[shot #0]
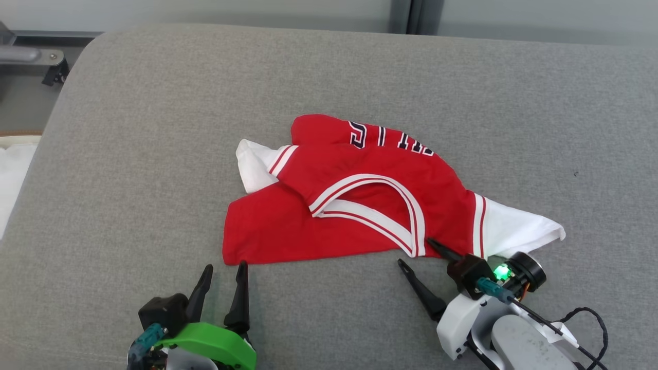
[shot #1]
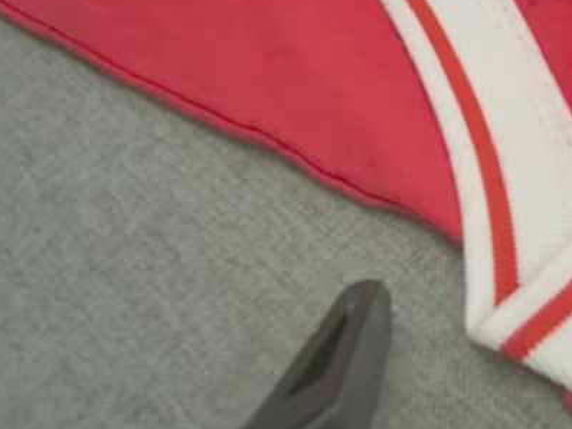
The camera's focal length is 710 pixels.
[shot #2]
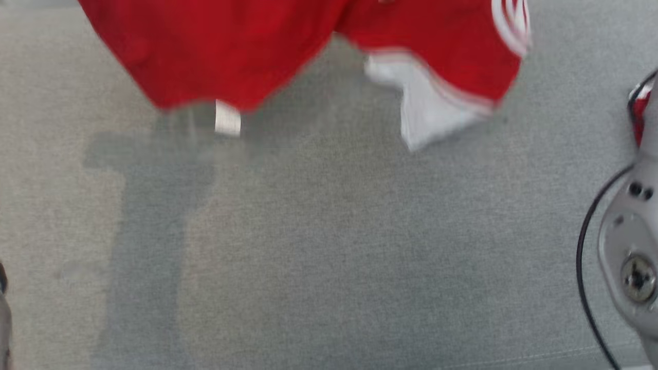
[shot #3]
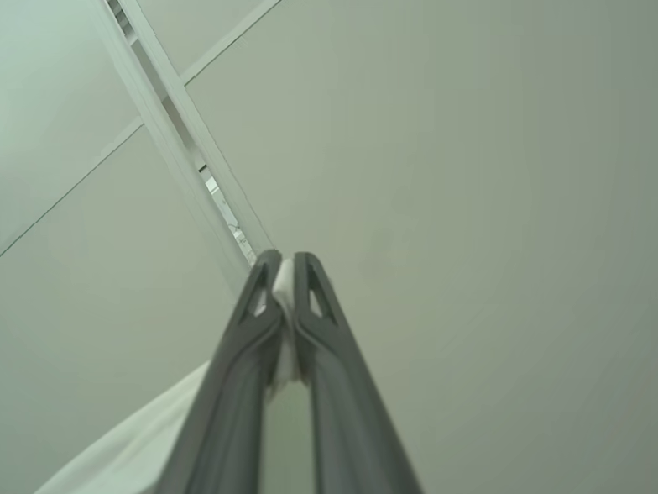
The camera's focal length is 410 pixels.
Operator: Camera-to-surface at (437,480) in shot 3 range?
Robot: Close to 50.2cm.
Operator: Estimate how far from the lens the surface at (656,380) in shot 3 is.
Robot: Approximately 44.9cm.
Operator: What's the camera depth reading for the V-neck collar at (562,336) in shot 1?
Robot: Maybe 9.9cm.
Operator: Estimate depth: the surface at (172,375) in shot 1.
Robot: The depth is 12.1cm.
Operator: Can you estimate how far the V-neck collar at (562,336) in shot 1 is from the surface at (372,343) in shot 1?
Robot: approx 2.8cm
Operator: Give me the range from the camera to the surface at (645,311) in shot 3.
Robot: About 45.2cm.
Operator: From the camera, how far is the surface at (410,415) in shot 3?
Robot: The surface at (410,415) in shot 3 sits about 51.0cm away.
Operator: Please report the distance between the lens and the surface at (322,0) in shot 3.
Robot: I'd estimate 53.1cm.
